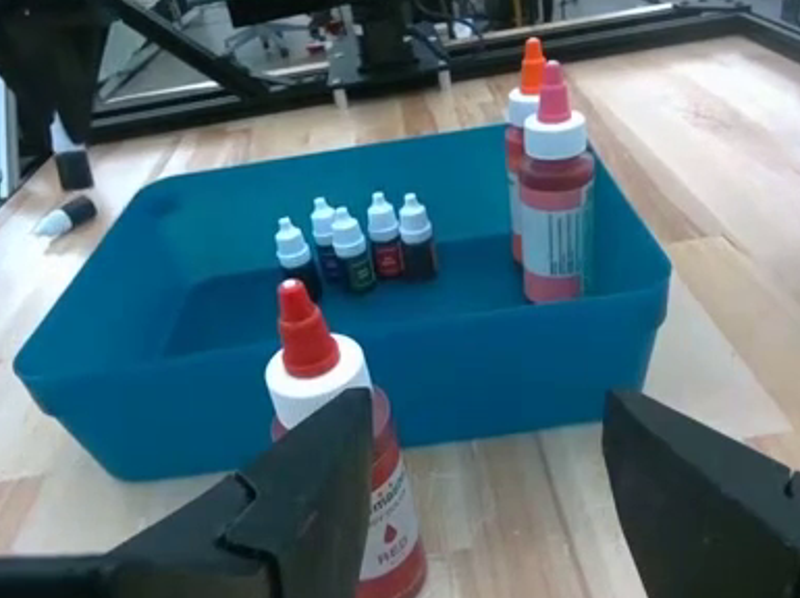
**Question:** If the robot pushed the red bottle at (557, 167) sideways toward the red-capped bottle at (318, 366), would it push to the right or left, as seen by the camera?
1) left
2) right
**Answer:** 1

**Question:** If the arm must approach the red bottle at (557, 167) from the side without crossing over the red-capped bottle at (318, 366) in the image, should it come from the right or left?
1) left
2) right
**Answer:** 2

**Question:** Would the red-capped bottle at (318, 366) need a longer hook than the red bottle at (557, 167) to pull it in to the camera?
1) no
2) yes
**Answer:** 1

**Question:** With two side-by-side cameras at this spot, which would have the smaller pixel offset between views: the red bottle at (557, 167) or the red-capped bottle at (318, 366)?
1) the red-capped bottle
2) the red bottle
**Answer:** 2

